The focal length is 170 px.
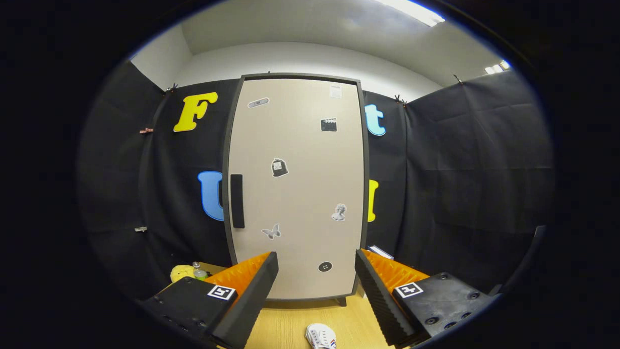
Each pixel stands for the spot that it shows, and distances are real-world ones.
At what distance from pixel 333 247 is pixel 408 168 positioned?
933mm

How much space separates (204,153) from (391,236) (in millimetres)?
1355

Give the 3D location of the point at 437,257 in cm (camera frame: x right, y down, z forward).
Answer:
(78.3, 57.9, 65.9)

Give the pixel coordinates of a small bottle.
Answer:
(197,271)

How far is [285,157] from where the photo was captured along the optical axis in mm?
393

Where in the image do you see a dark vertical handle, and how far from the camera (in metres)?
[237, 200], 0.358 metres

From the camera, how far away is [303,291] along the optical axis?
0.38m

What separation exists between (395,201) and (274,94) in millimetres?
1031

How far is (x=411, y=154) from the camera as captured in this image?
101.3cm

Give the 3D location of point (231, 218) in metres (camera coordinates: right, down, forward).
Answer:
(-0.198, 0.123, 0.366)

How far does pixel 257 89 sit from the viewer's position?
1.297 ft

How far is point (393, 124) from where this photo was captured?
3.349 feet

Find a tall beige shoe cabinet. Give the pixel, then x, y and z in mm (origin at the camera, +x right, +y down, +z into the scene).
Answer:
(298, 187), at (-28, 35, 393)

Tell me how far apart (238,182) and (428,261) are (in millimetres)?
1173

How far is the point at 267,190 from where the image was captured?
384 millimetres

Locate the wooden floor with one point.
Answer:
[288,333]

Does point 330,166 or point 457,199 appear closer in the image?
point 330,166

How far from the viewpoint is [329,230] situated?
39.6 centimetres

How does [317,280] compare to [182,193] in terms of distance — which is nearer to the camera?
[317,280]

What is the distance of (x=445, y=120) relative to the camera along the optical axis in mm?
700

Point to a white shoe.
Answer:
[322, 339]

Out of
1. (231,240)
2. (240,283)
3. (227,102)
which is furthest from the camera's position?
(227,102)
